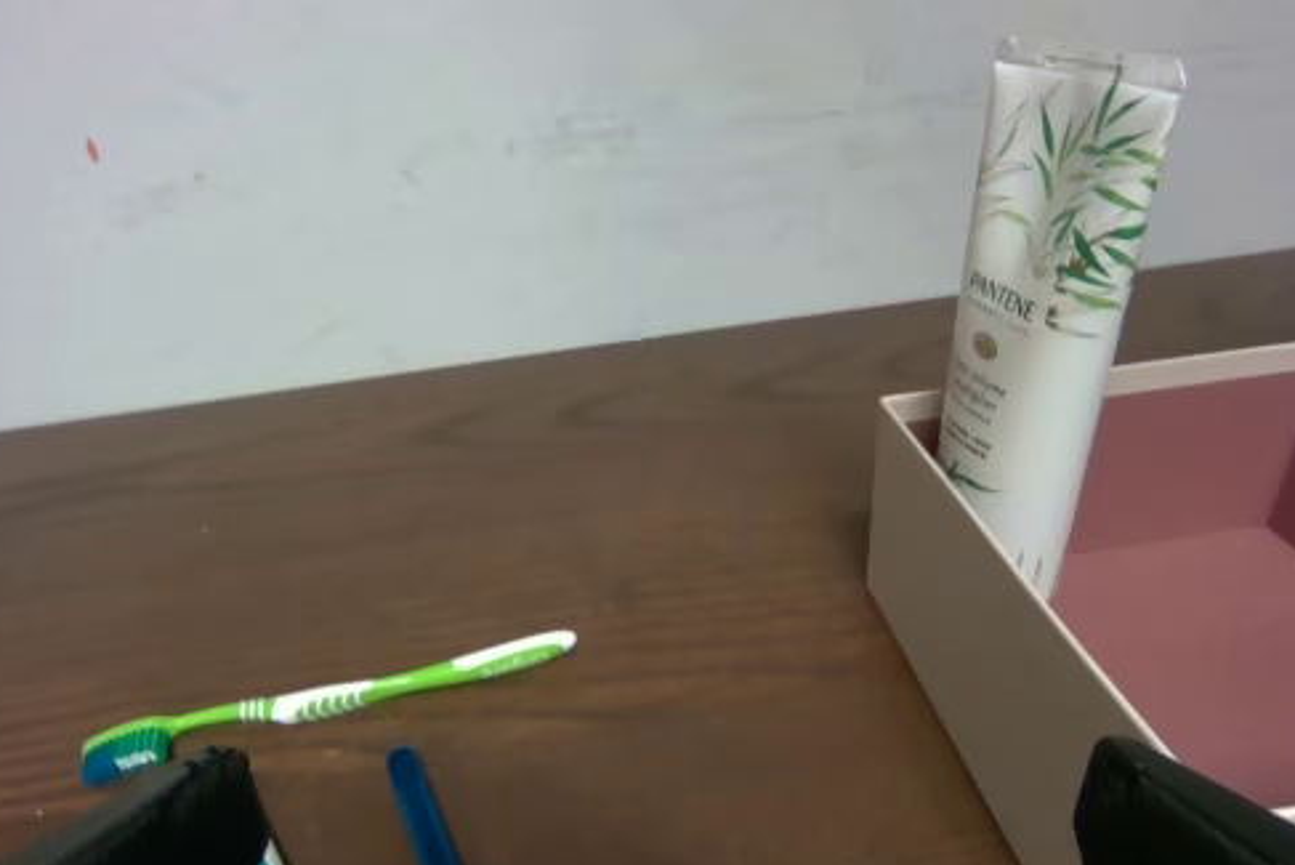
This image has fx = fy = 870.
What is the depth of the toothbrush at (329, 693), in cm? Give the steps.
Physical span ≈ 18.0 cm
Opposite edges: (84, 761), (561, 631)
Span in the image = √((561 - 84)² + (761 - 631)²) = 494 px
Depth = focal length × physical span / span in the image = 870 × 18.0 / 494 = 31.7 cm
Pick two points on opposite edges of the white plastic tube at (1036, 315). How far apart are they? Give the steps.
Physical span ≈ 4.8 cm
Opposite edges: (960, 303), (1118, 328)
Span in the image = √((1118 - 960)² + (328 - 303)²) = 160 px
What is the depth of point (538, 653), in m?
0.348
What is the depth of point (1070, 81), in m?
0.234
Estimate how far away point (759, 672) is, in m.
0.338
